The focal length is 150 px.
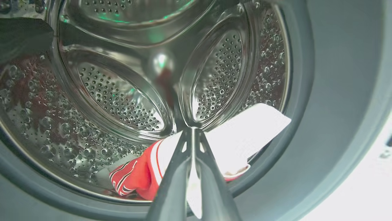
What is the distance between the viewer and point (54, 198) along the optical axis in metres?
0.172

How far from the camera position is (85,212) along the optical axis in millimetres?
182

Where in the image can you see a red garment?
(138, 176)

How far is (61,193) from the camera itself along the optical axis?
0.183 metres

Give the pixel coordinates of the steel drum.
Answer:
(116, 98)

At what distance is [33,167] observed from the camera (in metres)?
0.179

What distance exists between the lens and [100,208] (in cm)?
19.1

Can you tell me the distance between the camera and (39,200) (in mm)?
158

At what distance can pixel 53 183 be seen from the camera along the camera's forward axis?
0.185 metres
